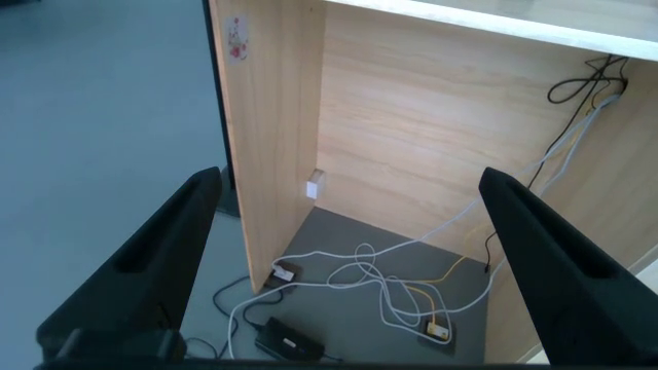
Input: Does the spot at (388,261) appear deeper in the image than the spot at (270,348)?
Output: Yes
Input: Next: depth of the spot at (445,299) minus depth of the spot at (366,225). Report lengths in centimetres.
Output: -18.2 cm
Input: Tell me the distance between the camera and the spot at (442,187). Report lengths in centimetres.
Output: 111.5 cm
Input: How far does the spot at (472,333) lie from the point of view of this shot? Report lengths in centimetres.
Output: 107.3 cm
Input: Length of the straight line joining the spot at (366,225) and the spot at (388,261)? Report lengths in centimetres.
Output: 16.7 cm
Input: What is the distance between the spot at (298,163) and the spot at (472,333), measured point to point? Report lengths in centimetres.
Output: 75.8 cm
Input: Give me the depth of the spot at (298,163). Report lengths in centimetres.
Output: 106.9 cm
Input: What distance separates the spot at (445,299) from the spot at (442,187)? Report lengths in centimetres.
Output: 37.2 cm
